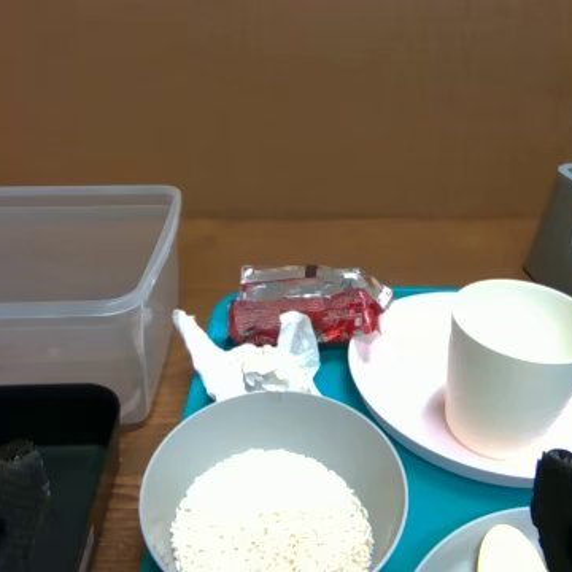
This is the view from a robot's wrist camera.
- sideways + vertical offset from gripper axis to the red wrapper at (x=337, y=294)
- Right by 3.3 cm, then down by 9.5 cm.
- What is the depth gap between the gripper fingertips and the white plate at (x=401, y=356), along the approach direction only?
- ~24.4 cm.
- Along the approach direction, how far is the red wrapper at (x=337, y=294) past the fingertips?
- ~25.8 cm.
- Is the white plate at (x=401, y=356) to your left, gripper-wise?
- No.
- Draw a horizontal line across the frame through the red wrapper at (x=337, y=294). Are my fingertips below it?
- Yes.
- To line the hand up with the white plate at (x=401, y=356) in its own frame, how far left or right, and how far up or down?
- Right by 8.0 cm, then down by 13.8 cm.
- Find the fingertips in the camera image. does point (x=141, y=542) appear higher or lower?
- Lower.
